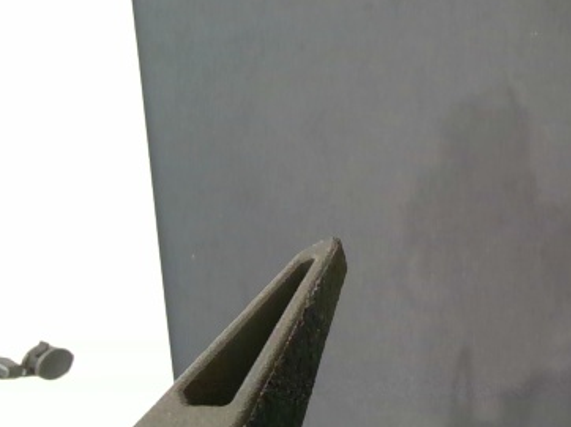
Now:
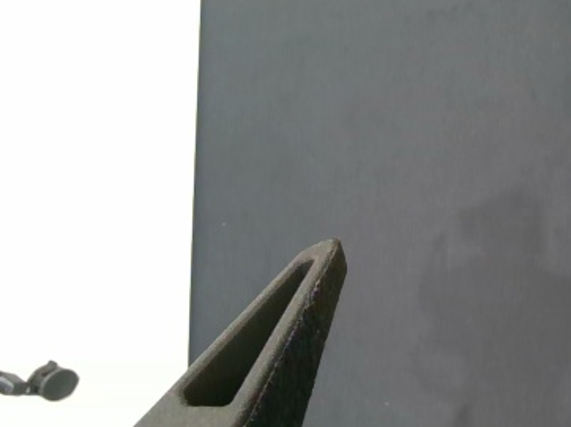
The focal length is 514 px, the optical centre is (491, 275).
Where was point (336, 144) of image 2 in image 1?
[306, 161]
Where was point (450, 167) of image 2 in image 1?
[429, 183]
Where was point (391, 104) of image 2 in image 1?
[361, 113]
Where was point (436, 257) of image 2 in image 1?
[420, 284]
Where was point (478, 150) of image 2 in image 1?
[458, 163]
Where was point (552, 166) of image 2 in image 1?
[537, 178]
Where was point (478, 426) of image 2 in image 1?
out of view
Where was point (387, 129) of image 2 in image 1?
[358, 142]
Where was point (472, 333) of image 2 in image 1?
[462, 363]
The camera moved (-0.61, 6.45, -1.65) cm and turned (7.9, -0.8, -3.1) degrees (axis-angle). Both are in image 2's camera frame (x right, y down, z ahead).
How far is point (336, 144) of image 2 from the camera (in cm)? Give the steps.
Same point in image 1: (306, 161)
Lens distortion: small
Corrected for the turn = (306, 161) rotated by (-7.9, 0.8, 3.1) degrees = (322, 225)
Disparity in y = 225 - 144 = 81 px
Pixels from centre = 225 - 275 = -50 px
Depth = (focal length * move down - pixels from centre * move ahead) / disparity = (514 * 6.45 - (-50) * (-1.65)) / 81 = (3315.3 - 82.5) / 81 = 3232.8 / 81 = 39.9 cm
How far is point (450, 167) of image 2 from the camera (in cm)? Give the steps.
Same point in image 1: (429, 183)
Lens distortion: small
Corrected for the turn = (429, 183) rotated by (-7.9, 0.8, 3.1) degrees = (440, 252)
Disparity in y = 252 - 167 = 85 px
Pixels from centre = 252 - 275 = -23 px
Depth = (focal length * move down - pixels from centre * move ahead) / disparity = (514 * 6.45 - (-23) * (-1.65)) / 85 = (3315.3 - 37.95) / 85 = 3277.35 / 85 = 38.6 cm
